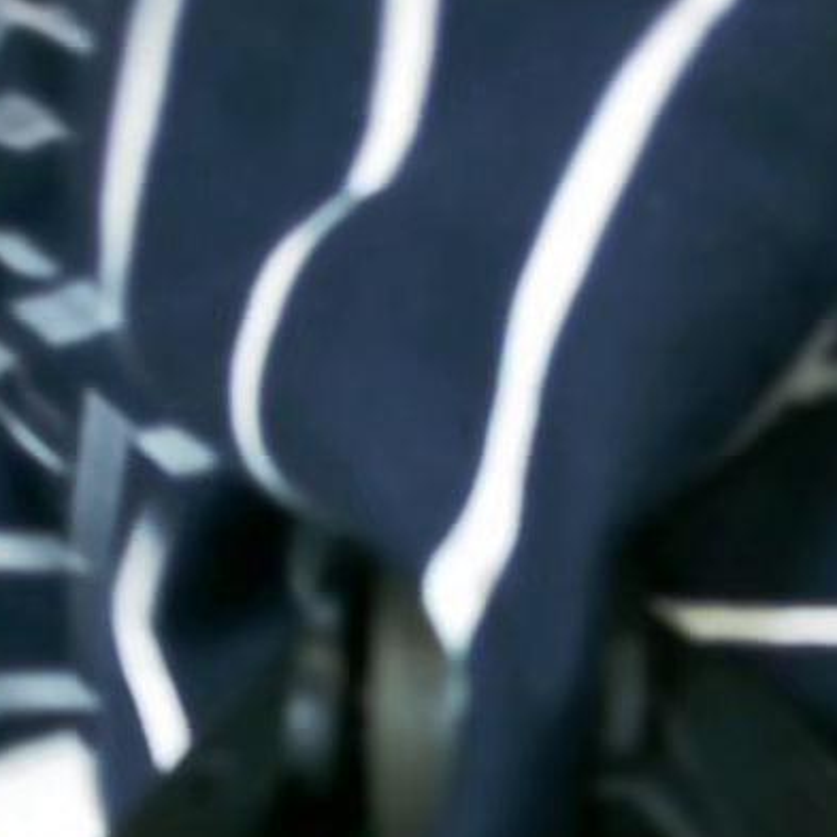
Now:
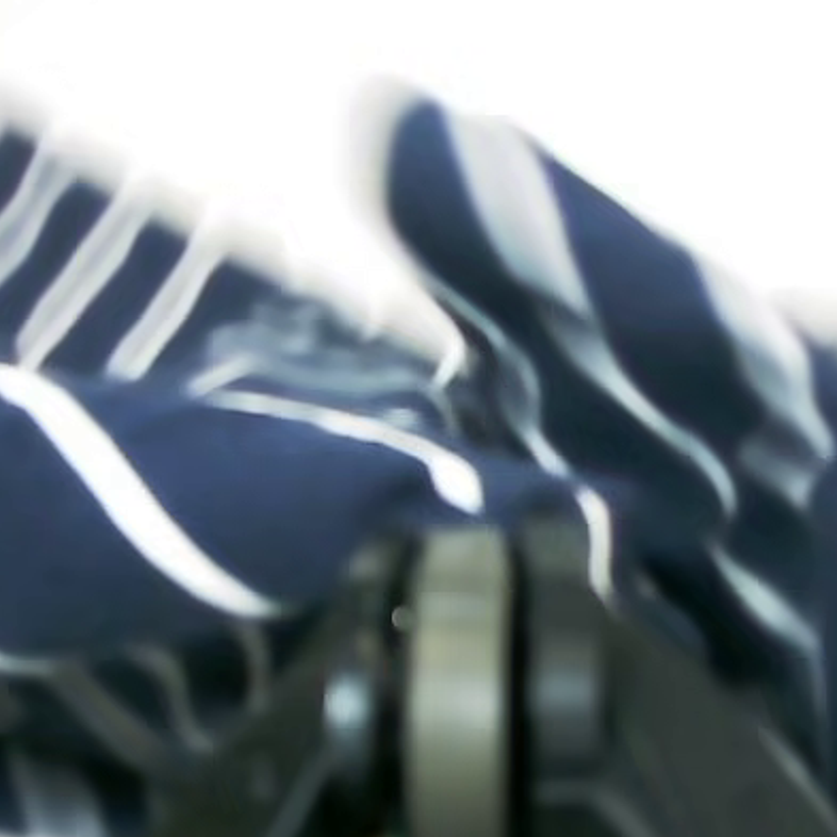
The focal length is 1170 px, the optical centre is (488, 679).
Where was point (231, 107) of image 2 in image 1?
out of view
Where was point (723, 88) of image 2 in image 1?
out of view
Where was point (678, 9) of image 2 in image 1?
out of view
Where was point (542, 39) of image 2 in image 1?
out of view
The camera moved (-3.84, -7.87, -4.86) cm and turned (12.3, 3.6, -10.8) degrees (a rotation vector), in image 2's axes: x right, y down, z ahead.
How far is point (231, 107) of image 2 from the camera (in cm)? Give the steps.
In image 1: out of view, so can't triangulate
Depth by eye ≈ 36.3 cm
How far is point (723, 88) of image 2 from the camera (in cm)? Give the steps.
In image 1: out of view, so can't triangulate
Depth by eye ≈ 36.7 cm
